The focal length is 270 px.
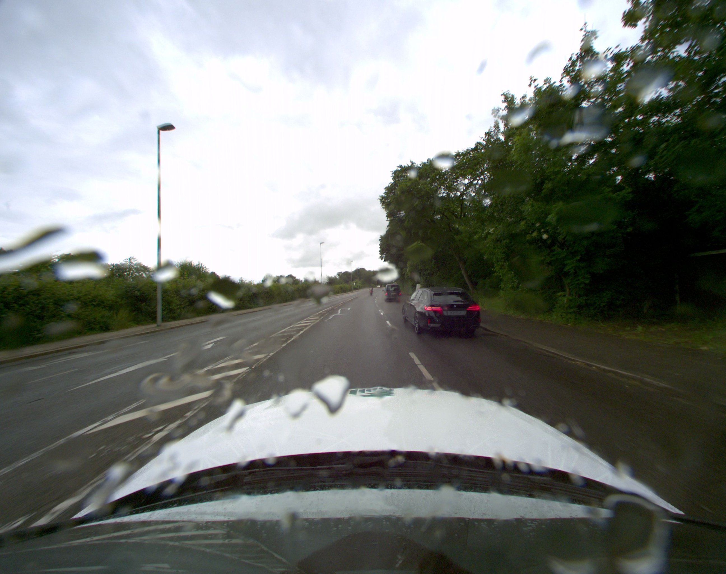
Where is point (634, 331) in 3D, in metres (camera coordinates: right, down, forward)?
(6.95, 1.19, 7.07)

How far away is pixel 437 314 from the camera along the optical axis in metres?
7.54

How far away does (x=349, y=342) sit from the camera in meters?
7.53

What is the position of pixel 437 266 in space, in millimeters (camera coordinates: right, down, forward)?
(5990, -1557, 23279)

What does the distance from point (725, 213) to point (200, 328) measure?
17482mm

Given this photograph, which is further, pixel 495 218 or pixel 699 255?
pixel 495 218

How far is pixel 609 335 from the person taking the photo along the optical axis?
6.79 m

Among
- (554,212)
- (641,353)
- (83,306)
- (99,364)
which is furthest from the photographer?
(83,306)

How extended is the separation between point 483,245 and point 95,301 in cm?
1828

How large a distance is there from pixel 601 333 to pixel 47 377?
1267cm

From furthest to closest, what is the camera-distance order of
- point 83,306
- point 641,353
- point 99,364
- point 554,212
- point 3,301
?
1. point 83,306
2. point 3,301
3. point 554,212
4. point 99,364
5. point 641,353

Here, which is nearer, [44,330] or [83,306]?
[44,330]

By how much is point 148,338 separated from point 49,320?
3.39 m

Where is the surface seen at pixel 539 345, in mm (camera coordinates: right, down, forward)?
(4231, 1462, 6722)

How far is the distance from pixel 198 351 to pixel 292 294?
106 ft

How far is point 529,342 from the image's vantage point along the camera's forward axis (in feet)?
23.2

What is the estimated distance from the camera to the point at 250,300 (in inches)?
1057

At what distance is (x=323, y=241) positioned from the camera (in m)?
51.5

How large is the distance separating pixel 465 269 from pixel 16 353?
20657mm

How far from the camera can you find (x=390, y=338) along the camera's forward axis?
7.95 metres

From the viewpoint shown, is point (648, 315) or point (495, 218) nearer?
point (648, 315)

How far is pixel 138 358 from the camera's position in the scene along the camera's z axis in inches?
265

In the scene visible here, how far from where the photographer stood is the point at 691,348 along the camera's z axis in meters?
5.28
